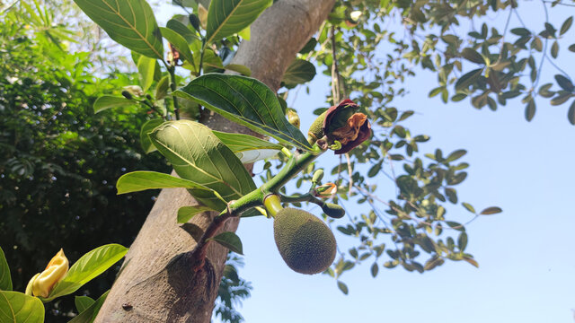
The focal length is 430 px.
How far into the scene is the yellow flower at column 48, row 276, counting from the camera (cm)? A rough figure will do.
49 cm, roughly.

what is distance of the spot at pixel column 203, row 85 to the camera
[cm] A rough figure will do.
Approximately 44 cm.

Answer this for the image: the spot at pixel column 215, row 204 closer to the camera than the large green leaf at column 243, row 104? (yes/no)
No

Distance of the withered brown flower at column 346, row 126 from the lens (cm)? A rough figure will do.
Approximately 43 cm.

Looking at this photo, what's the depth of the spot at pixel column 230, row 109 (cm)? A rough figure will do.
Depth: 45 cm.

Compute the norm of the vector from the young green jackfruit at column 304, row 240 to the green stem at column 290, row 170. [cm] A rough figure will do.
8 cm

Guess how far the green stem at column 290, row 170 is from the lens. [cm] A rough figure will do.
Estimated at 44 cm.

